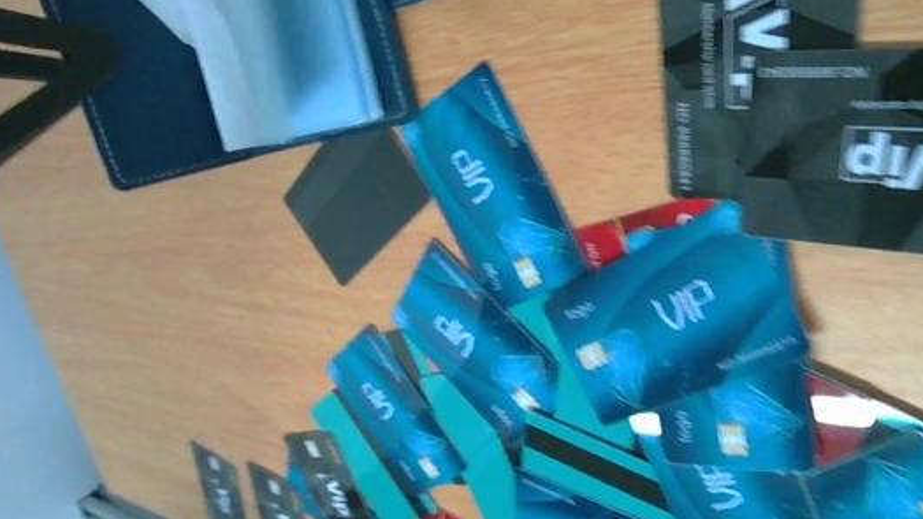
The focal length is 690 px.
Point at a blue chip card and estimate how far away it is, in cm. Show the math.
Position in the image: (472, 148)
Opposite edges: (443, 96), (545, 293)
Size in pixels = sqrt((545 - 443)**2 + (293 - 96)**2) = 222 px
Physical size ~ 8.4 cm
Depth = focal length * physical size / size in pixels = 690 * 8.4 / 222 = 26.1 cm
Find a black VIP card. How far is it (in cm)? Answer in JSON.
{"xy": [218, 474], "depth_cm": 50.7}
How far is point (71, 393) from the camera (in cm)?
62.2
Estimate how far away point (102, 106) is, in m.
0.26
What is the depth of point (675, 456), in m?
0.25
